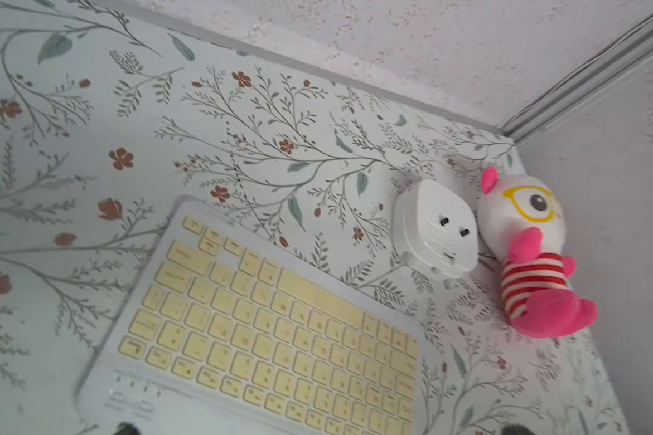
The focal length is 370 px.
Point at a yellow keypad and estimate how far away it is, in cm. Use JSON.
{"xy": [252, 333], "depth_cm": 26.5}
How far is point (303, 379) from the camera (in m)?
0.27
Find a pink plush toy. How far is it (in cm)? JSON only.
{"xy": [520, 211], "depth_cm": 43.0}
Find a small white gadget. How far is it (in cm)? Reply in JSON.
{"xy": [434, 227], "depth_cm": 36.5}
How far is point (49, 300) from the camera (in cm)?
21.1
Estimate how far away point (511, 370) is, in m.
0.40
